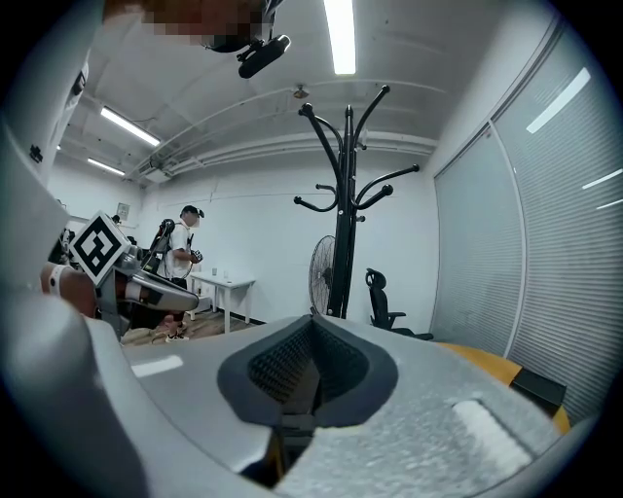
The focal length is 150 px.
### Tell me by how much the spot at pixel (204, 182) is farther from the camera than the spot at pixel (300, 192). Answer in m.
0.44

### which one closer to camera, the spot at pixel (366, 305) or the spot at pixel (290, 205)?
spot at pixel (366, 305)

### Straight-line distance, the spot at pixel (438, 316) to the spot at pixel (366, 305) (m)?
0.90

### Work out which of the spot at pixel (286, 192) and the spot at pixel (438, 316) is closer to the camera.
spot at pixel (438, 316)

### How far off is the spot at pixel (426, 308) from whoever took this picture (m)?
1.52

